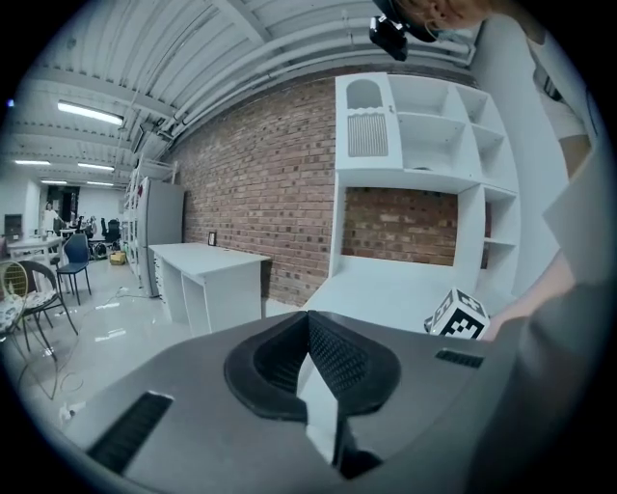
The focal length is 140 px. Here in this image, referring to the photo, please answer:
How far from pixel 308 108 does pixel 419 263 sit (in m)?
1.452

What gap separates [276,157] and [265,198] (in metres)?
0.360

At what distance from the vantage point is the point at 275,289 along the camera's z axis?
1188mm

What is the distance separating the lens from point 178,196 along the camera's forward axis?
1549mm

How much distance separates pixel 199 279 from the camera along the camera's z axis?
676mm

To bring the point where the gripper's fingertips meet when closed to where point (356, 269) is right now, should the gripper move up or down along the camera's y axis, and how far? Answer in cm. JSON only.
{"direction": "down", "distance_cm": 10.8}

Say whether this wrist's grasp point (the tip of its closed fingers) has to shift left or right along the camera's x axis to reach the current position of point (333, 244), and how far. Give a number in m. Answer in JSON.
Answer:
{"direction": "right", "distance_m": 0.111}

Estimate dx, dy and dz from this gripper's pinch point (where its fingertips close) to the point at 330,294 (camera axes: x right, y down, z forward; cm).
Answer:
(7.1, 12.6, 37.8)

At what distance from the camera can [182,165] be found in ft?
5.825

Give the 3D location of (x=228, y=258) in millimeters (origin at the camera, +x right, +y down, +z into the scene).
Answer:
(-582, 109, 1000)

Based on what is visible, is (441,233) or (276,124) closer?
(441,233)

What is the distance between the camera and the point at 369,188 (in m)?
0.867

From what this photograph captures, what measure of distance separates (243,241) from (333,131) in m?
1.199

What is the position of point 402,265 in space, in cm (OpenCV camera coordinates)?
(55.6, 13.1, 75.8)

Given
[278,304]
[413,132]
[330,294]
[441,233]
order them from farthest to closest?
1. [278,304]
2. [441,233]
3. [413,132]
4. [330,294]

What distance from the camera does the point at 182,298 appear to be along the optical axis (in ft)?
3.554

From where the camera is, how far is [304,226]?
1.061 metres

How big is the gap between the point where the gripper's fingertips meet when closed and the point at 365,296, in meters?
0.455

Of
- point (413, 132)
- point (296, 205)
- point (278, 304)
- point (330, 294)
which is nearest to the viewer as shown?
point (330, 294)

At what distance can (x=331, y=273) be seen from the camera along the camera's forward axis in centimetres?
68.1

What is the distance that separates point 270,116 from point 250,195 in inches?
32.17

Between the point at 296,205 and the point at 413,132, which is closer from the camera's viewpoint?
the point at 413,132

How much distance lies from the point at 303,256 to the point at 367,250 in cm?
46.0

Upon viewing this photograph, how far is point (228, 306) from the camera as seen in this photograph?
80.1 cm

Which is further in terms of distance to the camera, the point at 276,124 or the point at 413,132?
the point at 276,124

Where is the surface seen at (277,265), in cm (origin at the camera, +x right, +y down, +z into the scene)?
(-24.8, 18.4, 116.6)

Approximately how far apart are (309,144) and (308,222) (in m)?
0.618
